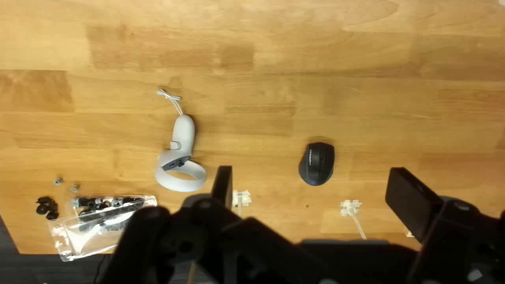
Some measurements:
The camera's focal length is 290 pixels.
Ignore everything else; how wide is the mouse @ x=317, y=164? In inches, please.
roughly 2.6 in
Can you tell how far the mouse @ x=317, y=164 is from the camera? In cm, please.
roughly 56.9 cm
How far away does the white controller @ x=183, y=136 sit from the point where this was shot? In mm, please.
roughly 536 mm
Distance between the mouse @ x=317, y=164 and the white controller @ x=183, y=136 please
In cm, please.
roughly 26.3 cm
